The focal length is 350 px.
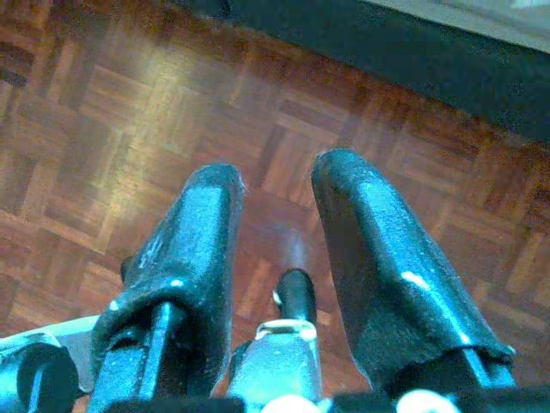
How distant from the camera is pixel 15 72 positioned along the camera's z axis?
0.726 m

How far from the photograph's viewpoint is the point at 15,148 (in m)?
0.735

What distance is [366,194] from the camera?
0.224 feet

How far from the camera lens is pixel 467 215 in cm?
66.6

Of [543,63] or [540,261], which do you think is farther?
[540,261]

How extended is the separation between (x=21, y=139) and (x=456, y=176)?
89.4 centimetres

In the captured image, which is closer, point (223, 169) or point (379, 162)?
point (223, 169)

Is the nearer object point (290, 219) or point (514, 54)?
point (514, 54)

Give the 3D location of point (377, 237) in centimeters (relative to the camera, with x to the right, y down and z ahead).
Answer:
(1.9, 0.7, 6.1)

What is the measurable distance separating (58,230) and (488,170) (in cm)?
88.3

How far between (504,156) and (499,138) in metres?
0.034

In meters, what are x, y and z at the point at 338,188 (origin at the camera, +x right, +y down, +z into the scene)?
(0.015, -0.002, 0.078)

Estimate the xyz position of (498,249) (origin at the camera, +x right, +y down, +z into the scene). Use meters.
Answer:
(0.442, 0.098, 0.665)

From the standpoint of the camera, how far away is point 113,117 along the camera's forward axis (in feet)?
2.328

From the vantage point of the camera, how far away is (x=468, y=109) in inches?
24.22

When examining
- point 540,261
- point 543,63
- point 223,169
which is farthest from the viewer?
point 540,261

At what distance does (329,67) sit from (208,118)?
0.839 feet

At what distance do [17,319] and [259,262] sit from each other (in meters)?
0.553

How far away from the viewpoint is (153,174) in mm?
708

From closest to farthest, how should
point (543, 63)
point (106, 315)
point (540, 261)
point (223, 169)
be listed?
point (106, 315), point (223, 169), point (543, 63), point (540, 261)

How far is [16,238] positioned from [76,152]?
23.4 cm

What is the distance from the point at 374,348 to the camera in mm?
65

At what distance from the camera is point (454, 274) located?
60 millimetres
